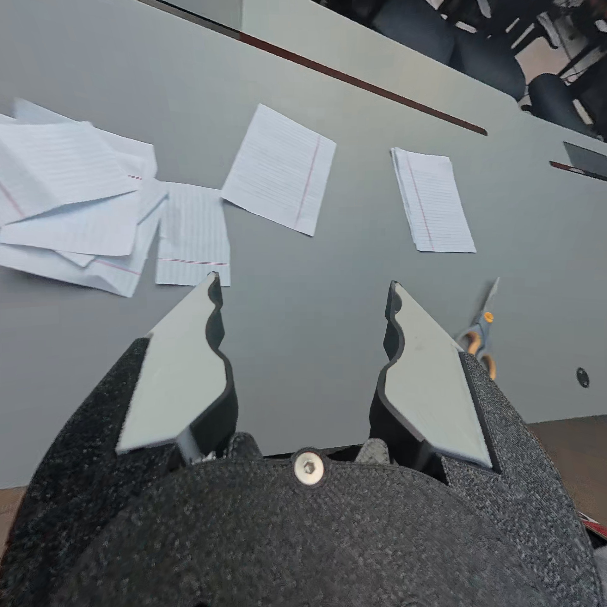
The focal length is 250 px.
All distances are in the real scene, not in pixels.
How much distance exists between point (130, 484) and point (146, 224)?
293mm

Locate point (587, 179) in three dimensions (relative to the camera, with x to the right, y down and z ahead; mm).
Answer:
(829, -362, 743)

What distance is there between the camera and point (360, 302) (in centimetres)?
34.8

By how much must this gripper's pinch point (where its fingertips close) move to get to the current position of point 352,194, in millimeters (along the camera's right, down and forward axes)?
(76, -154, 241)

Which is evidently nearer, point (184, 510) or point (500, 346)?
point (184, 510)

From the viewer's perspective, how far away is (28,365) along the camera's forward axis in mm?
218

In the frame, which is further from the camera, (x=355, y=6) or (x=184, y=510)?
(x=355, y=6)

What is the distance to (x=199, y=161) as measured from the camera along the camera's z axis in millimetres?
320

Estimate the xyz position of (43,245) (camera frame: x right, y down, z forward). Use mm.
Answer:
(-237, -53, 232)

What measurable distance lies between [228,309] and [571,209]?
86.9 cm

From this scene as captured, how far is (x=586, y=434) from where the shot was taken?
4.994 feet

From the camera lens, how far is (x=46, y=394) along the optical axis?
0.217 meters

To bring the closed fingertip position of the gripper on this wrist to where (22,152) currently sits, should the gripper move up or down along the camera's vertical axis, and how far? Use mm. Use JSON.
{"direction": "up", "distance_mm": 127}

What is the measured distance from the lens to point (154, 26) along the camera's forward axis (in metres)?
0.346

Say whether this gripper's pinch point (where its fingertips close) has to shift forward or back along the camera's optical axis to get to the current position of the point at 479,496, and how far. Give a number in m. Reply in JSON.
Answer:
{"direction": "back", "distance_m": 0.102}

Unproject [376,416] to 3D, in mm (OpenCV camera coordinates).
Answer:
(21, 33, 74)

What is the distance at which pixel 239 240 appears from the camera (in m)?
0.312

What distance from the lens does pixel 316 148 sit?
1.287ft

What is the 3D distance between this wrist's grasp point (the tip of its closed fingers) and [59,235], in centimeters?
25.0

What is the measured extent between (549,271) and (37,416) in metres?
0.807

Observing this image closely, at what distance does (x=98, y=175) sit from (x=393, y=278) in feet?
1.239

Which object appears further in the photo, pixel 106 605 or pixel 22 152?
pixel 22 152

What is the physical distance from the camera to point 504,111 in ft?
2.075

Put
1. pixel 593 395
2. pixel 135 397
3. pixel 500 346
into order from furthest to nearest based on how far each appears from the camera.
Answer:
1. pixel 593 395
2. pixel 500 346
3. pixel 135 397

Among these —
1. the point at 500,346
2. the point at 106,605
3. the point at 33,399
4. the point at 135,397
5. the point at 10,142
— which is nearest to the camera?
the point at 106,605

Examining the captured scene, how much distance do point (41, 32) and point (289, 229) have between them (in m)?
0.356

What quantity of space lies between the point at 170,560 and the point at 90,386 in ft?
0.840
